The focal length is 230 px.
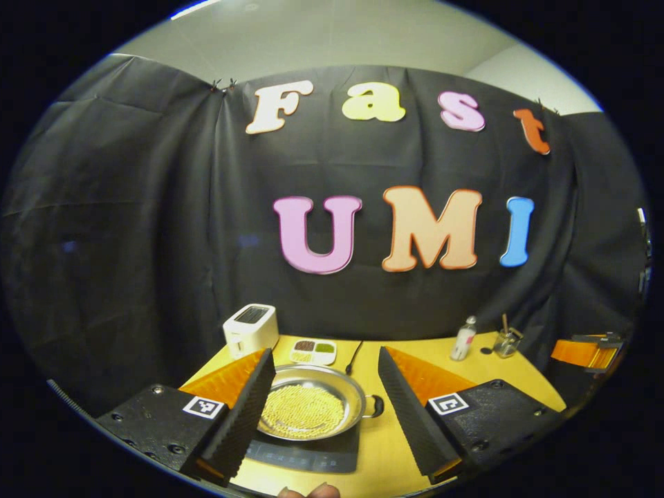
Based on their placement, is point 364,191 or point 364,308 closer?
point 364,191

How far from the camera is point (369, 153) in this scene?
2.117 ft

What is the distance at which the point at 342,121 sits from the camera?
0.647 m

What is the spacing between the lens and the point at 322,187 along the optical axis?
696mm

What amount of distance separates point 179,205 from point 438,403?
0.894 meters

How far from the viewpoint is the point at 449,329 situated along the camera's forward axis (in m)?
0.711

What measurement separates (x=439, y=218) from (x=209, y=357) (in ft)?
3.600

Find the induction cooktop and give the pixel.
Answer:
(323, 456)

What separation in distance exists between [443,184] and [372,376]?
27.80 inches

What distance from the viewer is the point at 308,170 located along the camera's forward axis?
0.695 m

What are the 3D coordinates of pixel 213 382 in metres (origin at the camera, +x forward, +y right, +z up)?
(0.081, -0.060, -0.077)

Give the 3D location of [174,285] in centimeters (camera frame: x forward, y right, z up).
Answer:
(64.5, -57.0, -14.8)

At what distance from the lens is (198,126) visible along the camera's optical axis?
0.673m

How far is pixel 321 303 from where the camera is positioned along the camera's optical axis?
78.7cm

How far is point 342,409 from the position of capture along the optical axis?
1.235ft

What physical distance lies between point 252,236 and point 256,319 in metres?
0.347

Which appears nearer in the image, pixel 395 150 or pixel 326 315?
pixel 395 150

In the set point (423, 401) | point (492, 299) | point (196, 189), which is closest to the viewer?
point (423, 401)
